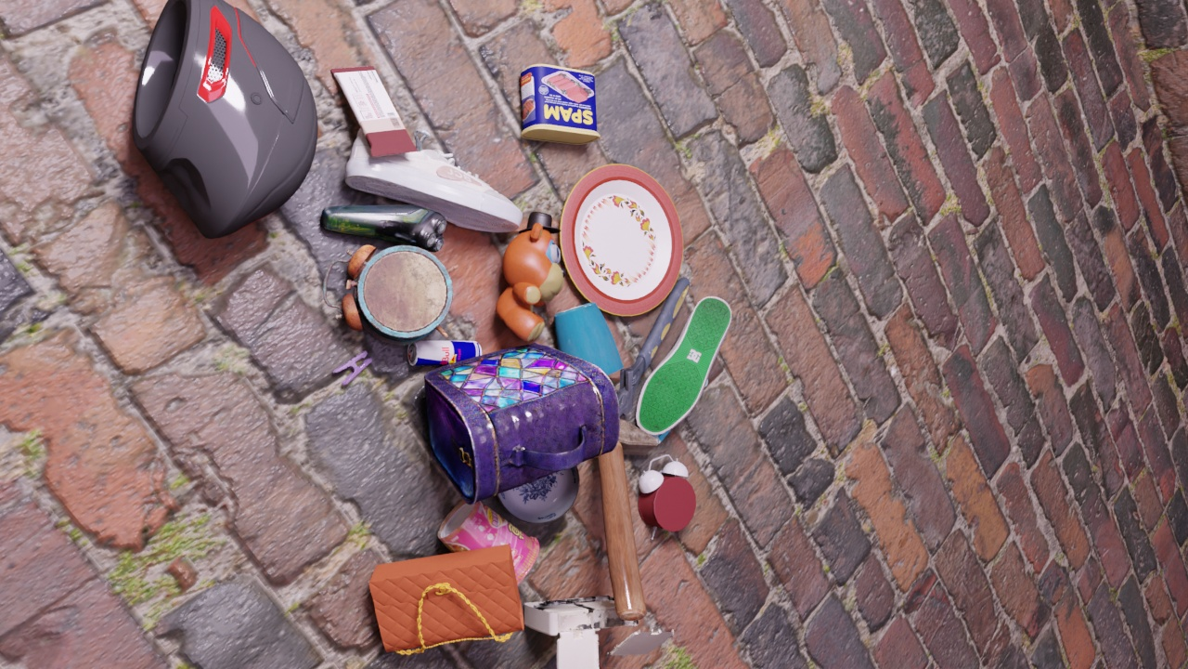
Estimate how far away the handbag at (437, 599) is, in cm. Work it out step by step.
Edges: (375, 611), (519, 591)
Actual size ≈ 18.1 cm
Size in the image = sqrt((519 - 375)^2 + (611 - 591)^2) = 145 px
Focal length ≈ 850 px
Distance from the camera = focal length * actual size / size in the image = 850 * 18.1 / 145 = 106.1 cm
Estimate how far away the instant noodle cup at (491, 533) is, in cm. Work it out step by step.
Edges: (445, 517), (535, 561)
Actual size ≈ 13.2 cm
Size in the image = sqrt((535 - 445)^2 + (561 - 517)^2) = 100 px
Distance from the camera = focal length * actual size / size in the image = 850 * 13.2 / 100 = 112.2 cm
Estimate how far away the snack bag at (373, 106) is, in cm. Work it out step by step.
Edges: (353, 67), (394, 155)
Actual size ≈ 11.9 cm
Size in the image = sqrt((394 - 353)^2 + (155 - 67)^2) = 97 px
Distance from the camera = focal length * actual size / size in the image = 850 * 11.9 / 97 = 104.3 cm
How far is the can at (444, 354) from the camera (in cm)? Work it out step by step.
Edges: (407, 353), (482, 351)
Actual size ≈ 9.8 cm
Size in the image = sqrt((482 - 407)^2 + (353 - 351)^2) = 75 px
Distance from the camera = focal length * actual size / size in the image = 850 * 9.8 / 75 = 111.1 cm
